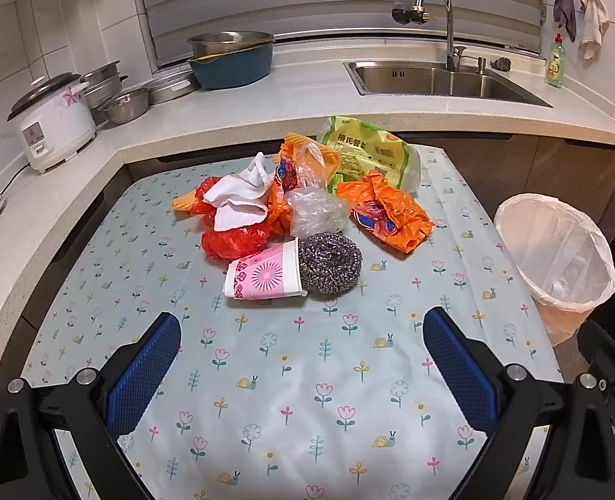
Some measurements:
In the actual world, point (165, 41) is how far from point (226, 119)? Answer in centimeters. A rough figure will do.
About 72 cm.
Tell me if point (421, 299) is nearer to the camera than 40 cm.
yes
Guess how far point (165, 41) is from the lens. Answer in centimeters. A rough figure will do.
85 cm, roughly.
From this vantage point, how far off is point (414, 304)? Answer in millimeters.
About 298 mm.
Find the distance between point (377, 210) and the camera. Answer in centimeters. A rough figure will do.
Looks like 40 cm.
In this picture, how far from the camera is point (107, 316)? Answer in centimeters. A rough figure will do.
Depth: 33 cm.
